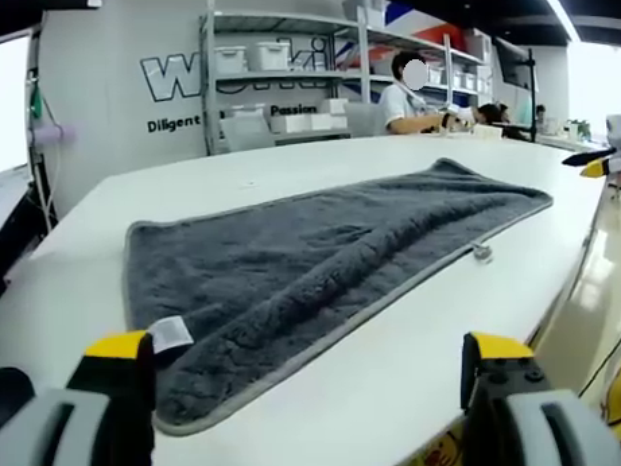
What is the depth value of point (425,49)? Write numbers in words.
one hundred thirteen inches
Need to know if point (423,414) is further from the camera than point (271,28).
no
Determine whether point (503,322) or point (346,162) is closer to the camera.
point (503,322)
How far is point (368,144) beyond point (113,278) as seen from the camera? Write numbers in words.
thirty-four inches
